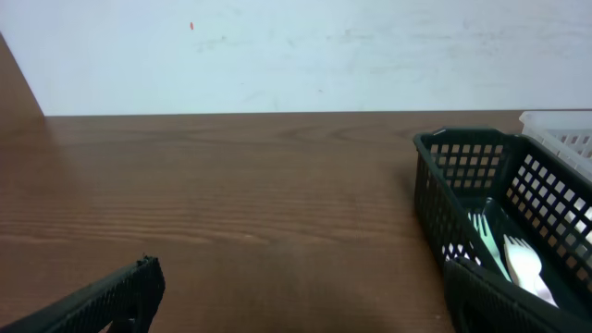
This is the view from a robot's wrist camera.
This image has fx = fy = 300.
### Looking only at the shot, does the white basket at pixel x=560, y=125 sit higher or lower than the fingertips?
higher

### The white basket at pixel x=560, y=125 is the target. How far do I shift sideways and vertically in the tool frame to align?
32.5 centimetres to the right; 4.4 centimetres down

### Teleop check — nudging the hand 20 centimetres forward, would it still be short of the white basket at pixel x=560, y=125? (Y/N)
Y

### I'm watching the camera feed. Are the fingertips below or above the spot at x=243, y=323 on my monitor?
above

